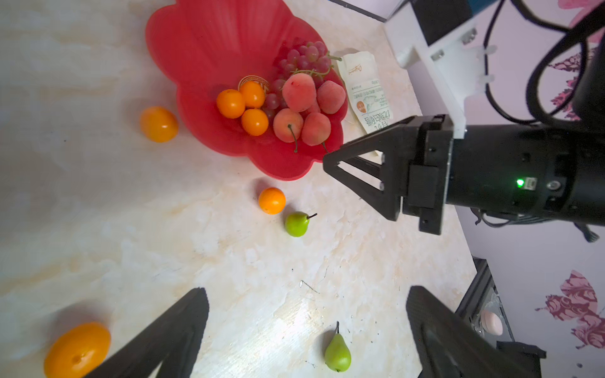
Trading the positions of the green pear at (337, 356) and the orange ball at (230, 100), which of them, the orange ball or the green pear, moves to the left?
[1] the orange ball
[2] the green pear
[2]
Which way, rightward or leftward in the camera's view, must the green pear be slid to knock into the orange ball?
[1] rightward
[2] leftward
[2]
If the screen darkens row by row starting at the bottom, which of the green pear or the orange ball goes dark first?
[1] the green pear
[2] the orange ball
[1]
